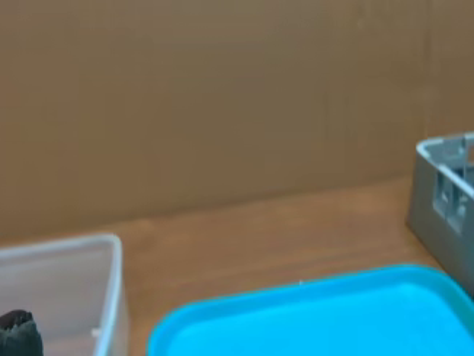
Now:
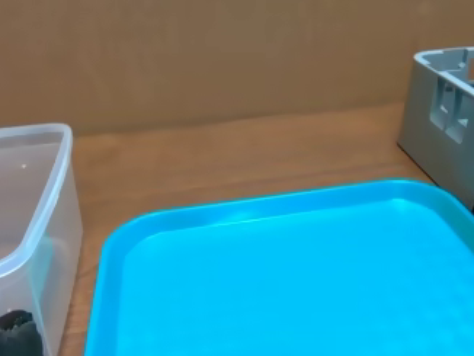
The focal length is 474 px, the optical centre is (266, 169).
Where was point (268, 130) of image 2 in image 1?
[288, 211]
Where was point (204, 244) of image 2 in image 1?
[235, 335]
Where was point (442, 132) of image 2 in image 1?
[444, 221]
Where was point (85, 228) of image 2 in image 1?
[130, 320]
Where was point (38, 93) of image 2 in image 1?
[82, 187]
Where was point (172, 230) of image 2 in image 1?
[207, 321]
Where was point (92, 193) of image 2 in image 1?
[134, 283]
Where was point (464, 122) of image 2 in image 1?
[462, 213]
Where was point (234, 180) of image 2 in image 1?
[259, 267]
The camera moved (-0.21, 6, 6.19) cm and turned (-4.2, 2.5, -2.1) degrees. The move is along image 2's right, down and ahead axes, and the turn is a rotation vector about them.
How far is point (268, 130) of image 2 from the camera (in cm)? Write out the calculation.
Same point in image 1: (288, 211)
Lens distortion: small
With the camera's turn undone = (288, 211) rotated by (4.2, -2.5, 2.1) degrees = (266, 177)
Parallax in y = 177 - 130 = 47 px
Pixels from centre = 177 - 169 = 8 px
Depth = (focal length × move down - pixels from centre × move ahead) / parallax = (474 × 6 - 8 × 6.19) / 47 = (2844 - 49.52) / 47 = 2794.48 / 47 = 59.5 cm
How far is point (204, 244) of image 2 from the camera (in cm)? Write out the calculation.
Same point in image 1: (235, 335)
Lens distortion: small
With the camera's turn undone = (235, 335) rotated by (4.2, -2.5, 2.1) degrees = (210, 296)
Parallax in y = 296 - 244 = 52 px
Pixels from centre = 296 - 169 = 127 px
Depth = (focal length × move down - pixels from centre × move ahead) / parallax = (474 × 6 - 127 × 6.19) / 52 = (2844 - 786.13) / 52 = 2057.87 / 52 = 39.6 cm
